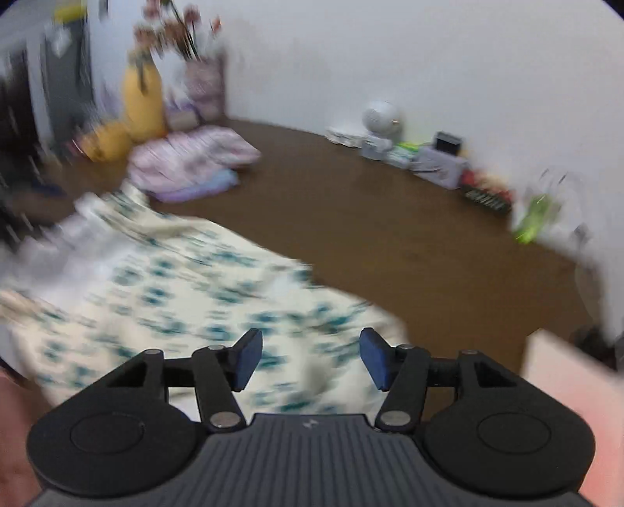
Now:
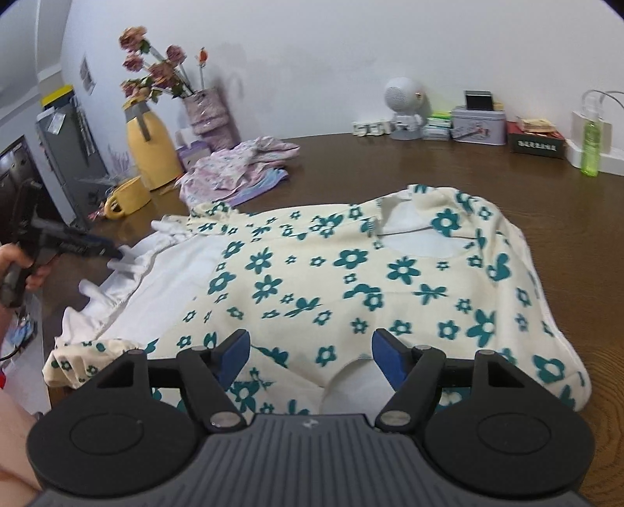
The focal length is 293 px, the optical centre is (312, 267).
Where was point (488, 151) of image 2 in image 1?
[439, 191]
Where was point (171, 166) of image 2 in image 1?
[157, 123]
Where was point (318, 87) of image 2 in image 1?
[309, 86]
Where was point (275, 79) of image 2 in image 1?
[274, 66]
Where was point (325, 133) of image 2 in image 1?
[303, 129]
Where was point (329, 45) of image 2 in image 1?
[331, 50]
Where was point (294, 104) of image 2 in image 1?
[284, 95]
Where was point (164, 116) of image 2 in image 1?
[163, 70]
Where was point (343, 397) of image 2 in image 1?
hidden
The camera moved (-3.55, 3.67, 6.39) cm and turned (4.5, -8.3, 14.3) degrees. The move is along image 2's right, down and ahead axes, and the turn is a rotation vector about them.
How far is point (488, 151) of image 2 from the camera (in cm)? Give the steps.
Same point in image 1: (439, 191)
Lens distortion: too large to triangulate
Estimated depth ≈ 40.6 cm
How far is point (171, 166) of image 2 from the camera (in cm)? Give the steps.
Same point in image 1: (157, 123)
Lens distortion: too large to triangulate
Estimated depth ≈ 81.5 cm
